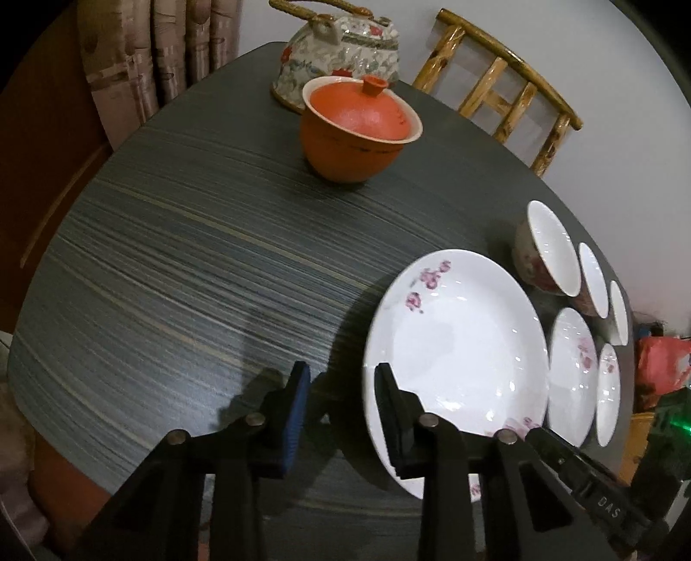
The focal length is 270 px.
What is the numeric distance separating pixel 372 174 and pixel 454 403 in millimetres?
190

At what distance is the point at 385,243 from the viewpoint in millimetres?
207

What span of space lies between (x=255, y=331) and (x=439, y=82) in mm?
691

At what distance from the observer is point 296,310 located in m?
0.170

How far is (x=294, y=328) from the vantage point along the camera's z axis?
16.7cm

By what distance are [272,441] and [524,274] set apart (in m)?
0.285

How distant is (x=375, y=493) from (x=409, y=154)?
12.53 inches

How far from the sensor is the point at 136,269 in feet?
0.468

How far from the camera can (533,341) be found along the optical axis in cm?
19.7

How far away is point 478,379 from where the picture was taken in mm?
189

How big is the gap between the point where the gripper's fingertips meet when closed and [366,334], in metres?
0.053

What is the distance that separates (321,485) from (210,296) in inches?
5.61

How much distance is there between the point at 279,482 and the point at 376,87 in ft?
0.863

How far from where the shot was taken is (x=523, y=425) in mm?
171

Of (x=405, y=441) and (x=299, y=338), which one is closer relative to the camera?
(x=405, y=441)

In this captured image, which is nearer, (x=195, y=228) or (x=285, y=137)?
(x=195, y=228)

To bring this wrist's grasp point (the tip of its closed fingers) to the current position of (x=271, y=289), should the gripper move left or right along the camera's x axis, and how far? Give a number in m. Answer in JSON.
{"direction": "left", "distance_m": 0.046}

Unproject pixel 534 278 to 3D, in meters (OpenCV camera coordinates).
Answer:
(0.202, -0.018, 0.223)

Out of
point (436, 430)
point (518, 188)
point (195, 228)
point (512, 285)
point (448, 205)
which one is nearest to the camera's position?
point (436, 430)

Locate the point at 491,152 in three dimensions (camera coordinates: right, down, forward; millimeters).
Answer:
(246, -236, 335)

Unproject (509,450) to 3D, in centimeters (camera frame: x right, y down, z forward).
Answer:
(5.1, 4.7, 5.9)

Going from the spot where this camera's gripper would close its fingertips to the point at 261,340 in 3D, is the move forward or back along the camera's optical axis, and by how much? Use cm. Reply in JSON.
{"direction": "forward", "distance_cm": 2.7}

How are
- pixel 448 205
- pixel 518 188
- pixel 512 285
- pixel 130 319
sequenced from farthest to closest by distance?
pixel 518 188, pixel 448 205, pixel 512 285, pixel 130 319

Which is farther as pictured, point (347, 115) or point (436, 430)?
point (347, 115)

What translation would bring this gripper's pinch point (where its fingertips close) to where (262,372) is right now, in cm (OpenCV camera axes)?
(-4.8, 1.2, 2.2)

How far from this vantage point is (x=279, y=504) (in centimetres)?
12.7

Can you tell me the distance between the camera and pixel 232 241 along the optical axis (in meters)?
0.170
